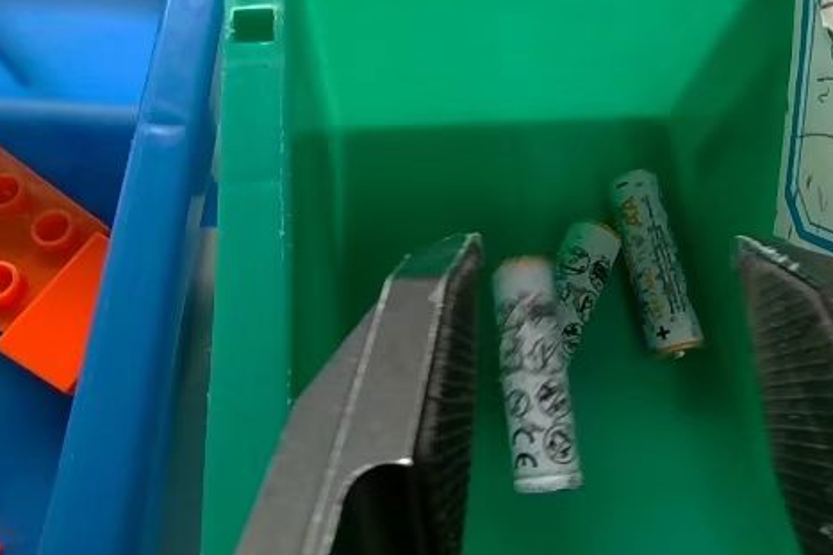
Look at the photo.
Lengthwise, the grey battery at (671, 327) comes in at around 2.1 inches.
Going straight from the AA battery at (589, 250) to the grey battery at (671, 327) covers 1.2 inches.
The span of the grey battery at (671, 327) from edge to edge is 0.5 inches.
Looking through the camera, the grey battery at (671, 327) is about 7.3 inches away.
